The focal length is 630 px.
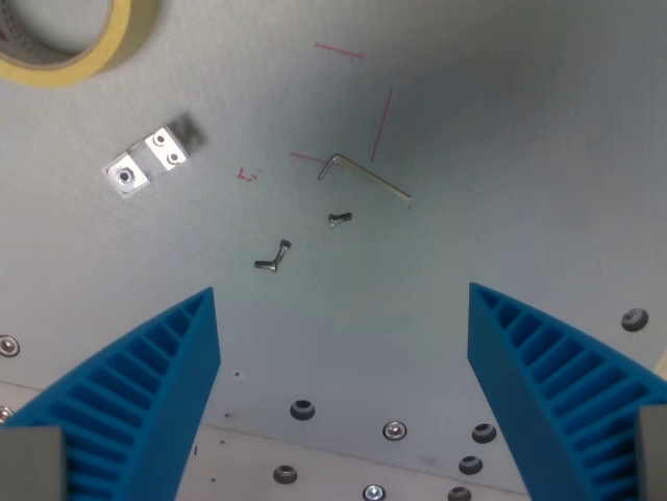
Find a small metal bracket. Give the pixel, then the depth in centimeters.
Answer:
(146, 162), 30.0 centimeters

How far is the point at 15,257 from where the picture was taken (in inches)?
13.16

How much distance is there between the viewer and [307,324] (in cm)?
35.3

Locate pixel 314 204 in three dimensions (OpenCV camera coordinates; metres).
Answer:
(-0.012, -0.027, 0.323)

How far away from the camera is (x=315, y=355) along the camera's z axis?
0.362m

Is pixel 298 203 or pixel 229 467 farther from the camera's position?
pixel 229 467

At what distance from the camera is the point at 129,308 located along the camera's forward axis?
0.348 metres

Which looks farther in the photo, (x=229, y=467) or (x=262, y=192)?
(x=229, y=467)

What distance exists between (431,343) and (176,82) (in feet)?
0.636

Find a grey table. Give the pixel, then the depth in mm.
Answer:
[500,125], 306 mm

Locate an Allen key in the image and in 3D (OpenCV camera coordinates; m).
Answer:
[365,174], at (0.014, -0.041, 0.316)

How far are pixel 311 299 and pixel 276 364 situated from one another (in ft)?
0.157

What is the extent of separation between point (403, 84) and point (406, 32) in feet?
0.074

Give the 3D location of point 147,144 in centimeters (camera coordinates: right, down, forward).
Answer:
(-8.8, -5.2, 29.4)

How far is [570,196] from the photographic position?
32.1cm

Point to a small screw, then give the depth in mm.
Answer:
(337, 219), 325 mm

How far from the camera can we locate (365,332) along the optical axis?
0.355 meters

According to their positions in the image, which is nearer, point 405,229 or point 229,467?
point 405,229

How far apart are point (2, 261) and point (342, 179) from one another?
18.5cm

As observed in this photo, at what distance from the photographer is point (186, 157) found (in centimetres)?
29.6

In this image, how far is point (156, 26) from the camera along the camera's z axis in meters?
0.286
